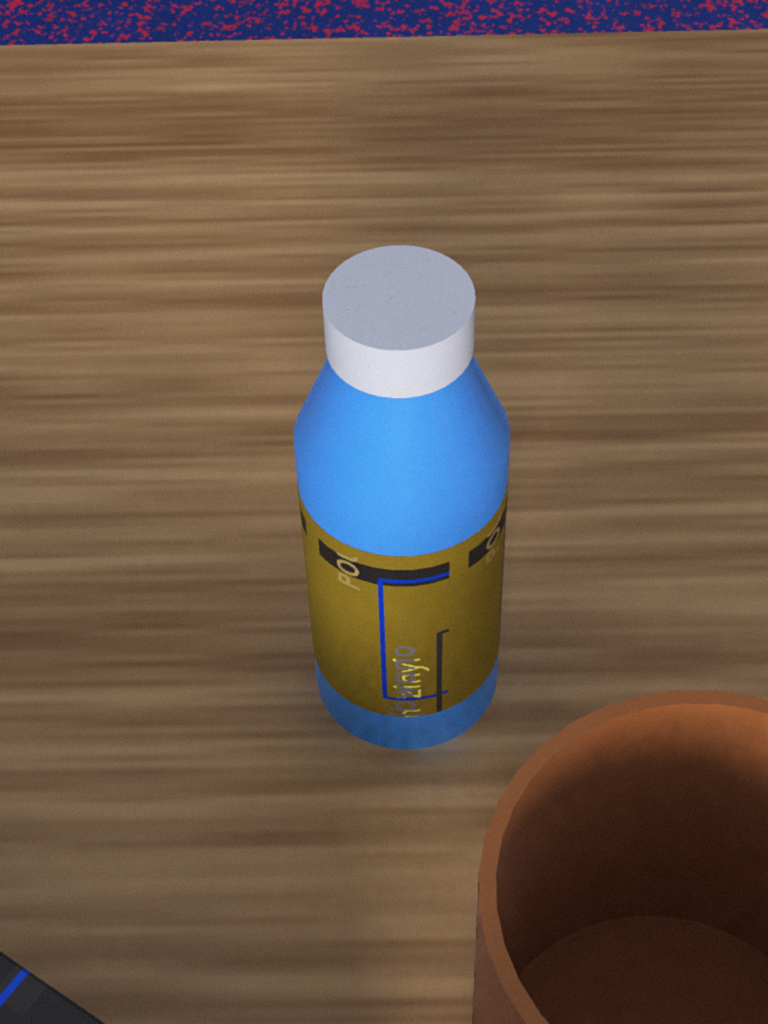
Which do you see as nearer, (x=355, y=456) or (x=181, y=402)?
(x=355, y=456)

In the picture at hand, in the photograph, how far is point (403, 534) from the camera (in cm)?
34.4

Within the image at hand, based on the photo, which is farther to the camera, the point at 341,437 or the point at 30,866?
the point at 30,866

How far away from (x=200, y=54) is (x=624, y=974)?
372 mm

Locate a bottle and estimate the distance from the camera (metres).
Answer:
[403,502], 0.338 metres

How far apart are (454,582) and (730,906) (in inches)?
3.69

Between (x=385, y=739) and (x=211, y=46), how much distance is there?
11.90 inches

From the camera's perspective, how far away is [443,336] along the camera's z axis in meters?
0.316

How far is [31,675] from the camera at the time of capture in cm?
42.6

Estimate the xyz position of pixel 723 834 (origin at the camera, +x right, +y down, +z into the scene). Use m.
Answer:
(0.070, 0.067, 0.343)

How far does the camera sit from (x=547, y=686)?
42.0 centimetres

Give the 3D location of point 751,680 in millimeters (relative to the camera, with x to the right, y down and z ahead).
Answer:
(93, 43, 420)

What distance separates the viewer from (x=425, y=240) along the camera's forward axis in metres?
0.529

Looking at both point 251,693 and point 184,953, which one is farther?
point 251,693

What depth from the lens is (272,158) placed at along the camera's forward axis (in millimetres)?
558

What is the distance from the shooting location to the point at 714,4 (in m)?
1.731

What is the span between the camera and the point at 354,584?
0.361 meters

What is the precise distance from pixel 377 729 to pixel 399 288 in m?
0.126
